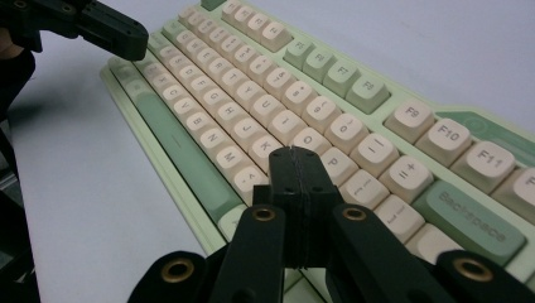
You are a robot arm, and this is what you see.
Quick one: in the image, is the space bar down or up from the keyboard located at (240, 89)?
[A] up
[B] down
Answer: [B] down
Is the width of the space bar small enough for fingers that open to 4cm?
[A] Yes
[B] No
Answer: [A] Yes
